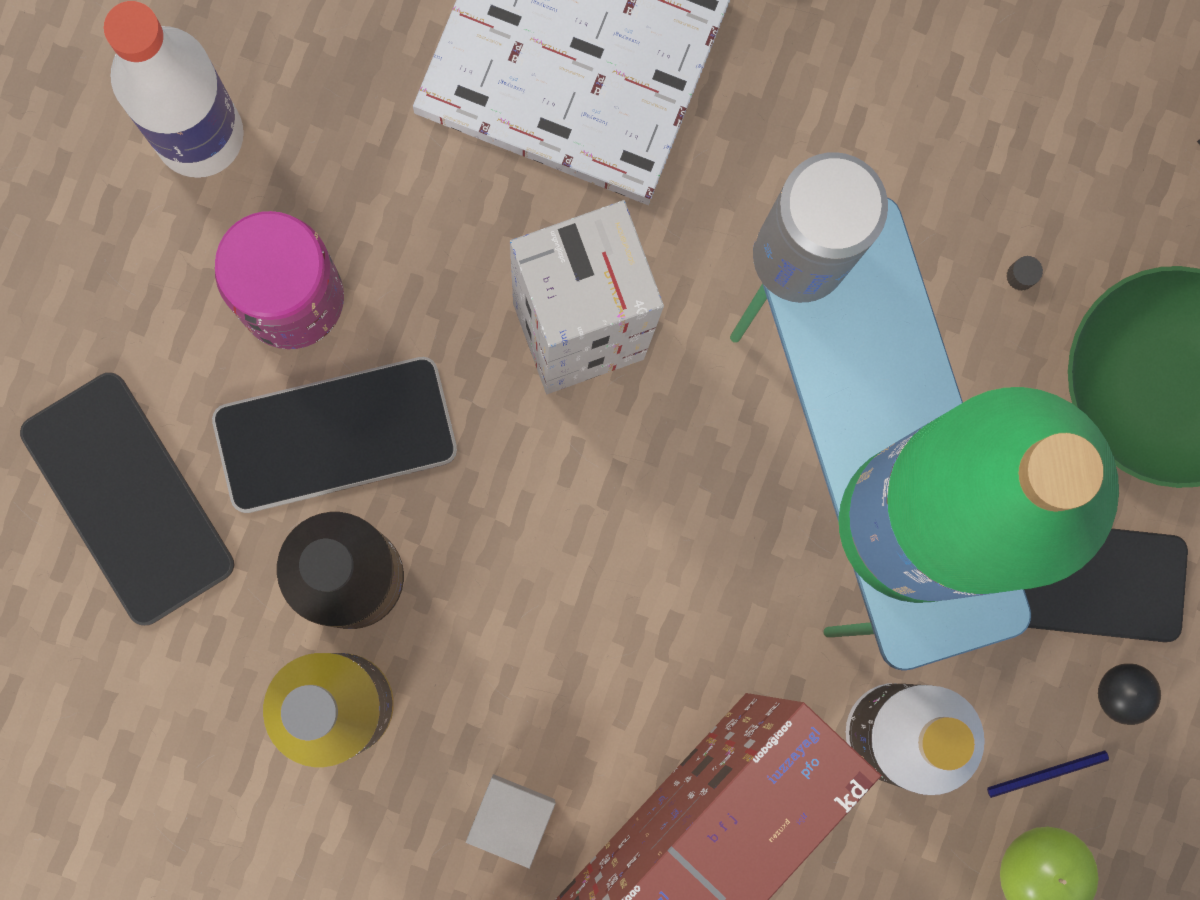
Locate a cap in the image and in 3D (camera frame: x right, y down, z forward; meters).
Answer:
(1024, 273), at (0.281, -0.117, 1.355)

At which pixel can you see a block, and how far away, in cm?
(511, 821), 128.5 cm

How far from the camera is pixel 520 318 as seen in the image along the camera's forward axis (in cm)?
133.4

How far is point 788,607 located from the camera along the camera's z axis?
1.347m

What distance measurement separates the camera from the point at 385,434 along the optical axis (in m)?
1.342

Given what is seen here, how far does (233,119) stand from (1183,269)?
625 millimetres

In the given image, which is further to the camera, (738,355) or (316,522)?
(738,355)

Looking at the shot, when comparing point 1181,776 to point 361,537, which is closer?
point 361,537

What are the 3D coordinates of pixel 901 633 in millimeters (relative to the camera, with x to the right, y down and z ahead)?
(164, 100, 1115)

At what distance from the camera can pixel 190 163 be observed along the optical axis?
4.347 ft

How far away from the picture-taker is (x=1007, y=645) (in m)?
1.350

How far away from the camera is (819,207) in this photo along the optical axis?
1.001 m

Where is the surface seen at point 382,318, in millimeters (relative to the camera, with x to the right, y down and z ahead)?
(-144, -87, 1358)

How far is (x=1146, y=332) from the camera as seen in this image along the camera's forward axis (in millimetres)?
1370

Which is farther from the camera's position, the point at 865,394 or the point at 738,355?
the point at 738,355

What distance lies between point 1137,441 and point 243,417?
59.0 centimetres

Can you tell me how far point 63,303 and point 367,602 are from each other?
1.043 ft

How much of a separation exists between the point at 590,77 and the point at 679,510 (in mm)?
293

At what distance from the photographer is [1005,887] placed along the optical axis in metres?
1.300
